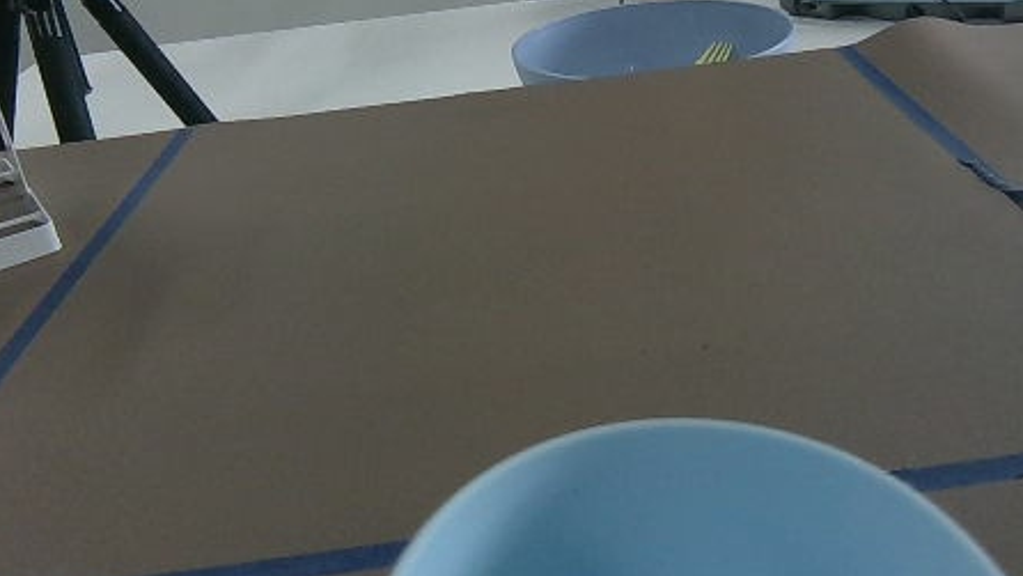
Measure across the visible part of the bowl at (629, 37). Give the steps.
Physical size: about 19.7 cm
Opposite edges: (512, 55), (787, 17)
Size in pixels = sqrt((787 - 512)^2 + (55 - 17)^2) = 278 px
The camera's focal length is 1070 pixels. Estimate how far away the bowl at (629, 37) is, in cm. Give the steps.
Distance from the camera = focal length * physical size / size in pixels = 1070 * 19.7 / 278 = 75.8 cm
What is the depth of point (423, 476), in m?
0.316
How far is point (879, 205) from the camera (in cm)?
44.9
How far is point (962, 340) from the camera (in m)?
0.351
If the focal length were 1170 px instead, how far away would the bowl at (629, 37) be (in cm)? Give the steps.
Distance from the camera = focal length * physical size / size in pixels = 1170 * 19.7 / 278 = 82.9 cm
